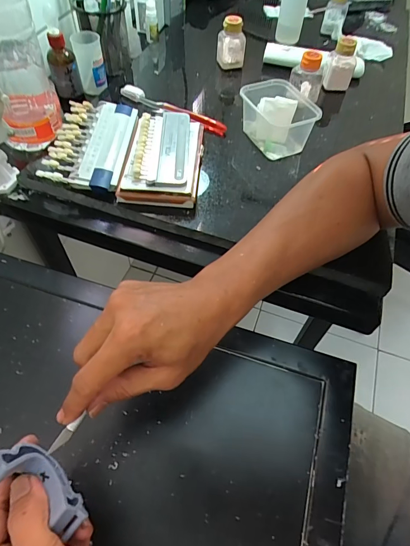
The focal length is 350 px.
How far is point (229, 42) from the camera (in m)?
0.59
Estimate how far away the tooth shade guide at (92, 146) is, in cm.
47.9
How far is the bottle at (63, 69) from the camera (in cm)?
55.7
